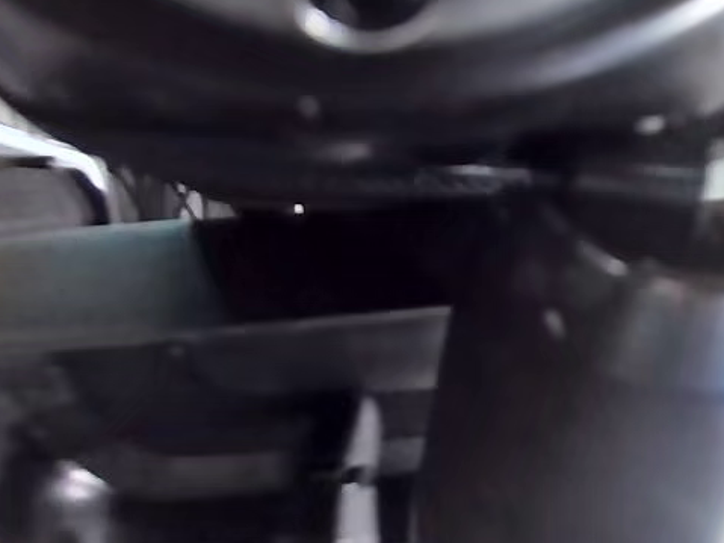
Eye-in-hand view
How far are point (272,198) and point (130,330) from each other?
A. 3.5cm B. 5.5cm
A
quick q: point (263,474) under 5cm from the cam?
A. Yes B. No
B
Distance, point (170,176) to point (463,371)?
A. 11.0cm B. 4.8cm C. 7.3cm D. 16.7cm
B
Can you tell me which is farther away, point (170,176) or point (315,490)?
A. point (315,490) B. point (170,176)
A
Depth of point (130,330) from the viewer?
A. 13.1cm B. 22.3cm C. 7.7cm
C
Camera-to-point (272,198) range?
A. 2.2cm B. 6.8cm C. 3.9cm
B
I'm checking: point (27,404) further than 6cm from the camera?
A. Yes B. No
A
